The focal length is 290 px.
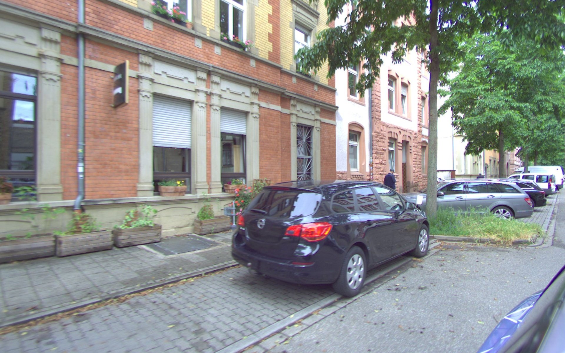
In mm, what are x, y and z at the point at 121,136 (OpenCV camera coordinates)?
(-3457, -768, 6444)

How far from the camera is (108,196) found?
6.22 metres

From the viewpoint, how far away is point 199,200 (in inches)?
304

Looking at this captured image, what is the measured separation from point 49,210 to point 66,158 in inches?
40.0

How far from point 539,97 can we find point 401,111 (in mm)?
7378

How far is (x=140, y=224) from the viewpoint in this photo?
21.1 ft

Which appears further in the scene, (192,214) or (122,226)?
(192,214)

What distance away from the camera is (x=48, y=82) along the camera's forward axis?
18.3 feet

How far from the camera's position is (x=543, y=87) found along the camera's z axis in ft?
54.7

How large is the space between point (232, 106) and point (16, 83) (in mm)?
5739

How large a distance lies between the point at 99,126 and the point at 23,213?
2.03 metres

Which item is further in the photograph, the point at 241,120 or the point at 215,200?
the point at 241,120

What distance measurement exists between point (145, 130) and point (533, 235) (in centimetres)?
944

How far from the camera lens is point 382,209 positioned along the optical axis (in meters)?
4.58

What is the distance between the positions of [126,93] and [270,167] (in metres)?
4.68

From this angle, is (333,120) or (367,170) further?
(367,170)

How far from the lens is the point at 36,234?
5319mm

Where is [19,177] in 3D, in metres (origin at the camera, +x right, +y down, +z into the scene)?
(-4.86, 0.08, 5.48)

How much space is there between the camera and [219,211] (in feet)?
26.9

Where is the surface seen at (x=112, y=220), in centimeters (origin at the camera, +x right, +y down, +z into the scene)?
(-357, 99, 628)

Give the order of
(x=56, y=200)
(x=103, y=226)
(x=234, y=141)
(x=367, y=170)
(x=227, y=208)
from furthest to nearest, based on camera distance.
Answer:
(x=367, y=170), (x=234, y=141), (x=227, y=208), (x=103, y=226), (x=56, y=200)

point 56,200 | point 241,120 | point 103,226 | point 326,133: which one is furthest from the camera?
point 326,133

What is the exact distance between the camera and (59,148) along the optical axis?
5693 mm
